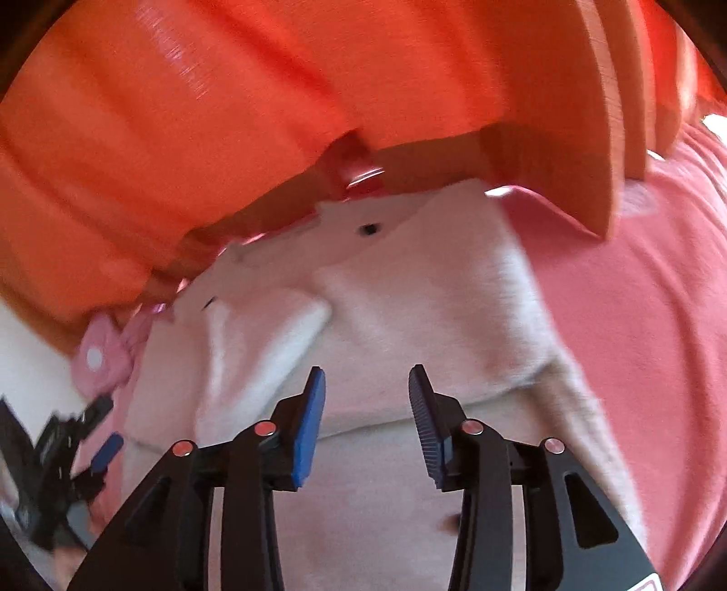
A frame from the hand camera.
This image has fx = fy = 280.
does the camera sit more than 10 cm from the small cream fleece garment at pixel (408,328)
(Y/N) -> Y
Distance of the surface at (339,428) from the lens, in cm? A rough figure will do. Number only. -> 20
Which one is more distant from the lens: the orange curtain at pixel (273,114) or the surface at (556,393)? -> orange curtain at pixel (273,114)
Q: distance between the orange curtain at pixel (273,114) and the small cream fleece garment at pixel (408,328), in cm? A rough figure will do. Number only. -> 25
